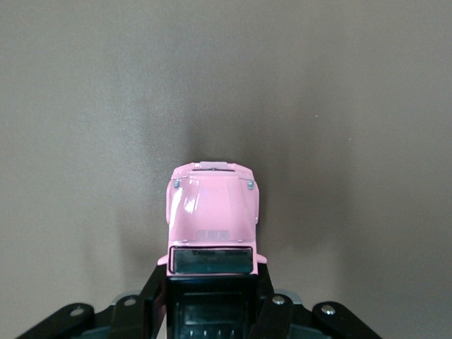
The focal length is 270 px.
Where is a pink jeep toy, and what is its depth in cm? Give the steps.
Location: (212, 197)
Edges: (210, 161), (212, 274)
Apparent size = sqrt((212 - 210)**2 + (274 - 161)**2) = 113 px
Real size ~ 6.1 cm
Distance = focal length * real size / apparent size = 270 * 6.1 / 113 = 14.6 cm
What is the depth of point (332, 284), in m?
0.188
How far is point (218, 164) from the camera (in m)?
0.160
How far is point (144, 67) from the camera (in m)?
0.166
